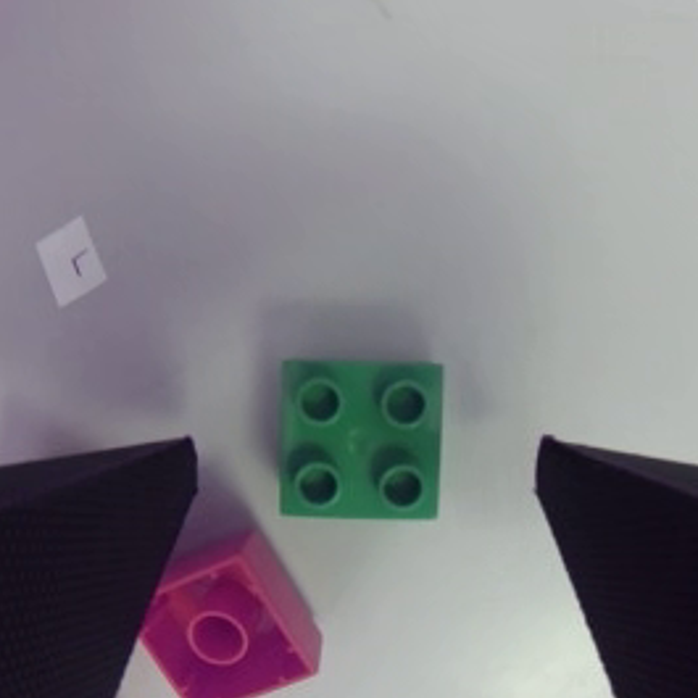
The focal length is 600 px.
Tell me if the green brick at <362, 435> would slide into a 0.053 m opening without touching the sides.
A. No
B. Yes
B.

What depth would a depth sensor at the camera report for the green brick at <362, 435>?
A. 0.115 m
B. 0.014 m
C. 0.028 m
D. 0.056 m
A.

